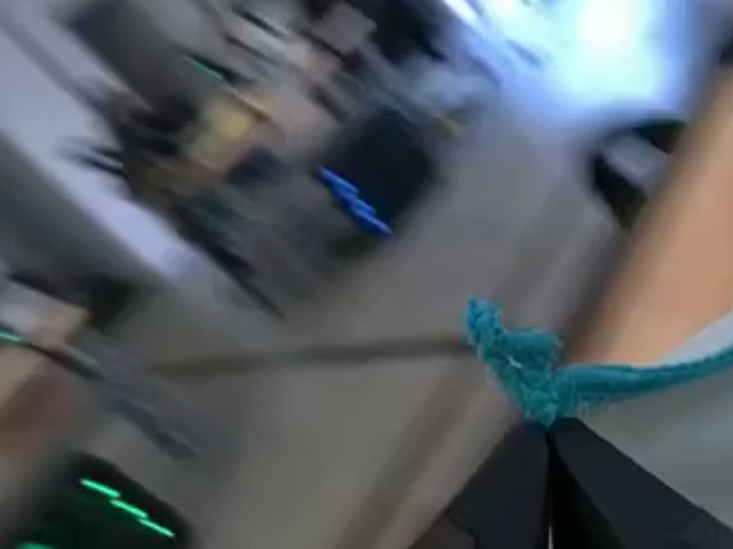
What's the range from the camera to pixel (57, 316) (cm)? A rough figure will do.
~277 centimetres.
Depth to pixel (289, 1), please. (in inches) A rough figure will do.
~144 inches.
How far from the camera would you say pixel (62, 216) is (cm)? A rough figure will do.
~353 centimetres.
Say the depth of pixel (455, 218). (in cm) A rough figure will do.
~327 centimetres.
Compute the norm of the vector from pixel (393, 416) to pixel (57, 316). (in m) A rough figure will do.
~1.27 metres.
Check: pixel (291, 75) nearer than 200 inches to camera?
Yes.
